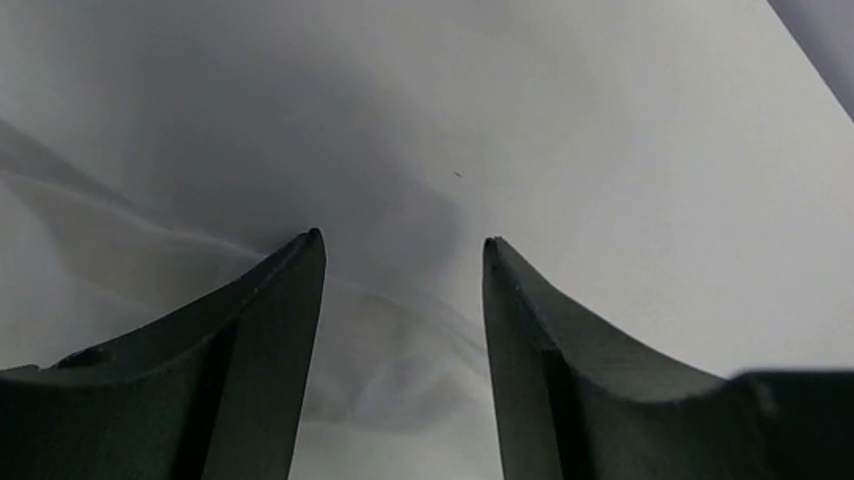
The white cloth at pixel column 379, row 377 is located 47mm from the end effector's fingertips.
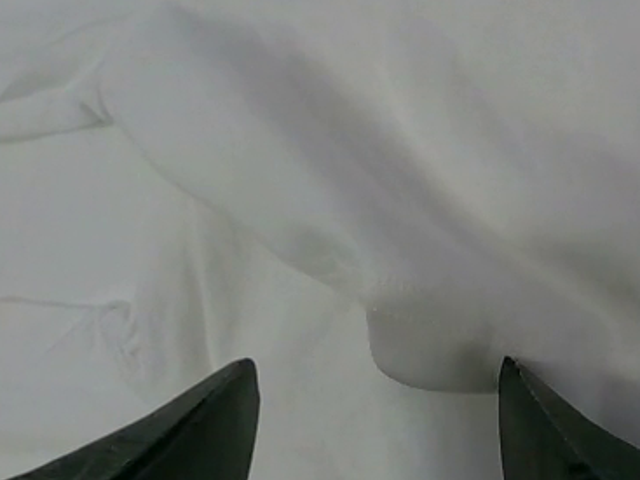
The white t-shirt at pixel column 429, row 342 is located 27mm from the end effector's fingertips.
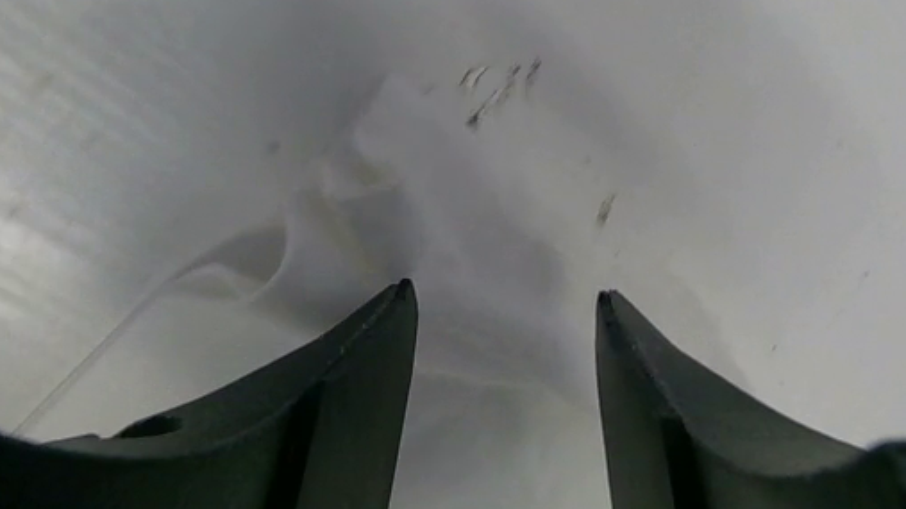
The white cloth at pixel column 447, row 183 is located 42mm from the end effector's fingertips.
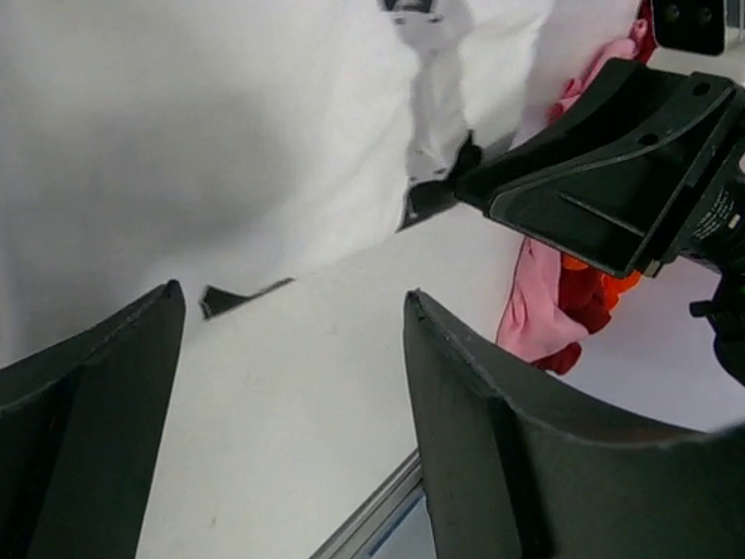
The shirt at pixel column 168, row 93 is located 59mm from the end effector's fingertips.
